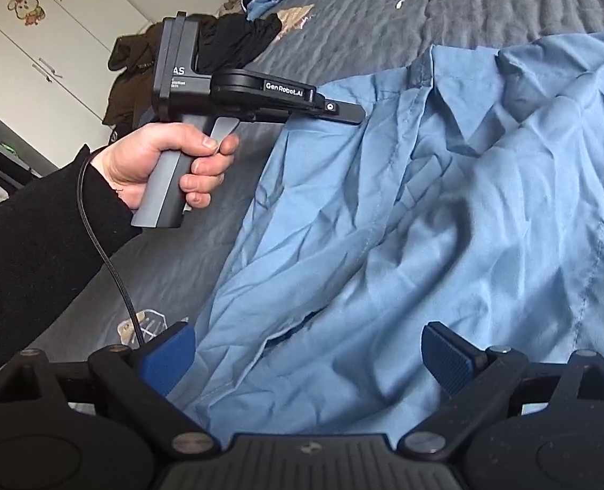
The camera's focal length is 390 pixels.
- extra depth of the point at (57, 274) over the point at (287, 401): 5 centimetres.
- viewer distance to the point at (501, 381): 7 centimetres.
- the point at (524, 148) distance from viewpoint: 18 centimetres.
- the point at (440, 263) camera range: 19 centimetres.
- the point at (58, 233)/the point at (43, 410) closer to camera: The point at (43, 410).
- real distance the point at (440, 263) to the point at (57, 274): 28 centimetres.
- point-to-point distance the point at (58, 233)–the point at (501, 381): 32 centimetres.
